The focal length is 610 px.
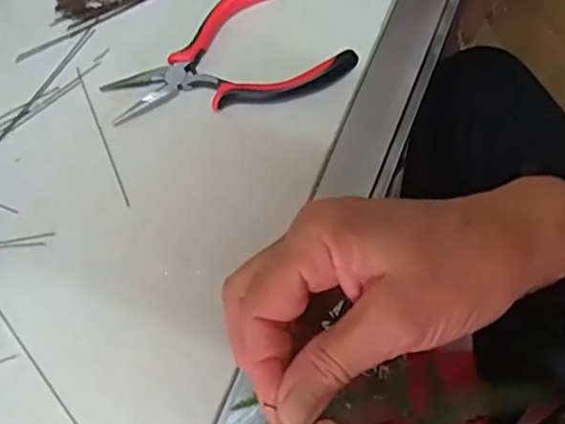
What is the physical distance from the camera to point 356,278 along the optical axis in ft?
0.745

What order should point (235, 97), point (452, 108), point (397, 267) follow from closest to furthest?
1. point (397, 267)
2. point (235, 97)
3. point (452, 108)

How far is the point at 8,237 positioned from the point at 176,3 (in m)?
0.175

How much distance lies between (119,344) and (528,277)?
198 millimetres

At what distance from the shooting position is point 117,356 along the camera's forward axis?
30.9 cm

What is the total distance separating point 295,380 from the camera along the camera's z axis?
0.744 ft

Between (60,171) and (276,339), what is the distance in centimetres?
18.4

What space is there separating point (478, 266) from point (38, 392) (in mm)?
222

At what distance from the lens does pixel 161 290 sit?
31.8 cm

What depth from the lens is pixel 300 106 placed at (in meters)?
0.355

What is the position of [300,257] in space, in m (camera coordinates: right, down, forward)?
(0.007, 0.017, 0.229)

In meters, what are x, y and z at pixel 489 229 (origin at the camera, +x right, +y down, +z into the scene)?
(0.074, 0.006, 0.219)

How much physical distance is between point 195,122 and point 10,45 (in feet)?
0.438

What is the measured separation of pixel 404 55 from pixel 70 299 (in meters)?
0.241

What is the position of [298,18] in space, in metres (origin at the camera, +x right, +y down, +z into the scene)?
(0.010, -0.122, 0.382)

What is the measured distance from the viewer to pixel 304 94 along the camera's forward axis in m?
0.357

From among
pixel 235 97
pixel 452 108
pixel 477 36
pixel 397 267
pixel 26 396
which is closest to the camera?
pixel 397 267

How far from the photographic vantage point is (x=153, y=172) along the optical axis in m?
0.346

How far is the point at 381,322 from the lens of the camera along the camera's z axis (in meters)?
0.217

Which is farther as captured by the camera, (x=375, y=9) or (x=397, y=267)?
(x=375, y=9)

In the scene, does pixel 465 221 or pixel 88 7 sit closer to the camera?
pixel 465 221

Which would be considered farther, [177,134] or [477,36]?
[477,36]

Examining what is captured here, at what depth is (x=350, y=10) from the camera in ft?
1.249
